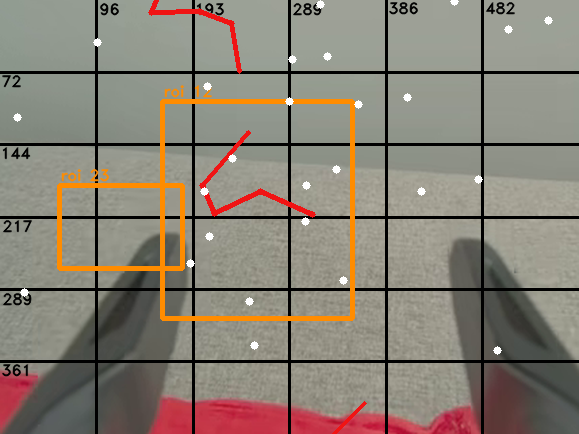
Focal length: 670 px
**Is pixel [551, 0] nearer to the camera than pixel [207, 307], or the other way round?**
Pixel [207, 307]

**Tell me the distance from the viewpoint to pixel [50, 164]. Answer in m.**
0.353 m

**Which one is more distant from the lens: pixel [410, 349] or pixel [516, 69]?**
Pixel [516, 69]

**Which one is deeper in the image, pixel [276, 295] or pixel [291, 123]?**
Pixel [291, 123]

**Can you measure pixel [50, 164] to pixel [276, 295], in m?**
0.158 m

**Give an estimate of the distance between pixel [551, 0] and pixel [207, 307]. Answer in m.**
0.327 m

